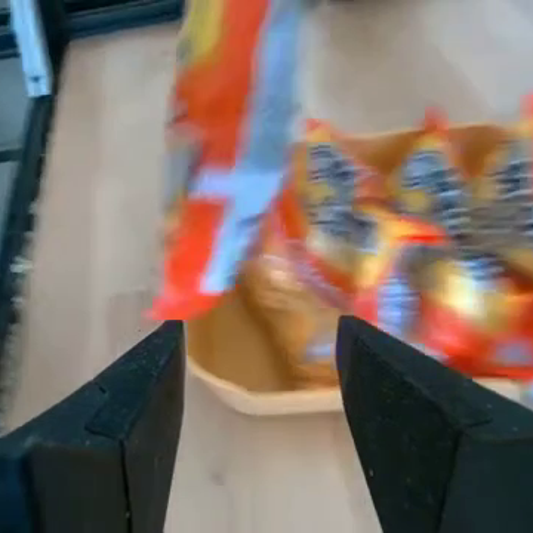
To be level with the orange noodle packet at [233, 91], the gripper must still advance 67 mm.
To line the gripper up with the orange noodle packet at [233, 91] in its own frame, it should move 4 mm to the left and 53 mm up.
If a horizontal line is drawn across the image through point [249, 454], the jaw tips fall above it.
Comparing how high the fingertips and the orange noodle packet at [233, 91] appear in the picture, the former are lower.
